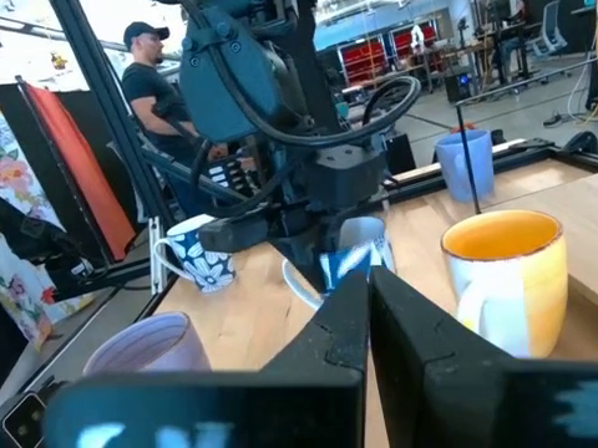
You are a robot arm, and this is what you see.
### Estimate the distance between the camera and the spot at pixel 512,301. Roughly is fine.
roughly 272 millimetres

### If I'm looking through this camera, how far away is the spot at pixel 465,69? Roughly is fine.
roughly 4654 millimetres

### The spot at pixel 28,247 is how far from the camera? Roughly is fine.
roughly 814 millimetres

